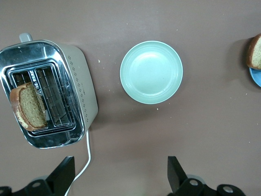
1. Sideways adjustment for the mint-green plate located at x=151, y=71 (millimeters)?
Roughly 73 millimeters to the right for the mint-green plate located at x=151, y=71.
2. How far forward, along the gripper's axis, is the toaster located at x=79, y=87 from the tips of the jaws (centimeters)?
The toaster located at x=79, y=87: 22.6 centimeters.
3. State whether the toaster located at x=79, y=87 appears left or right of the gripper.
Going by the photo, left.
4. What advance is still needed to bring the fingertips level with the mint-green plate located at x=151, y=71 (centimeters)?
Still 36.5 centimeters.
